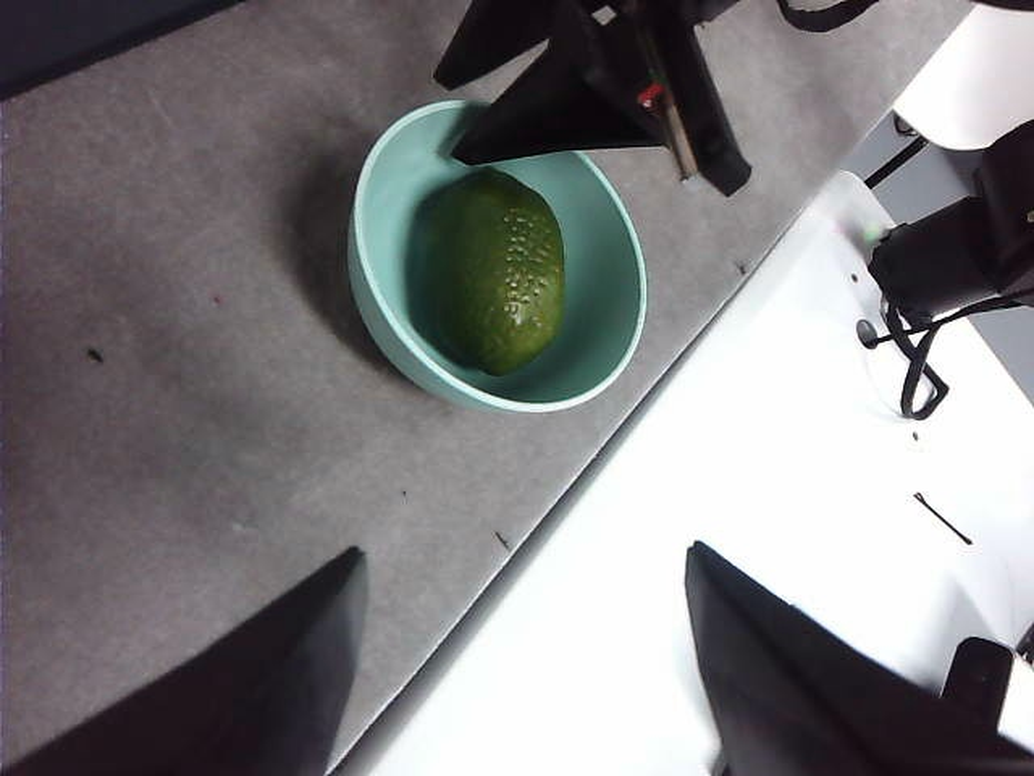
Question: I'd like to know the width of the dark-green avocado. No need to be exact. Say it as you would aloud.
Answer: five centimetres

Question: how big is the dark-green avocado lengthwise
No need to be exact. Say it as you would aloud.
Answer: eight centimetres

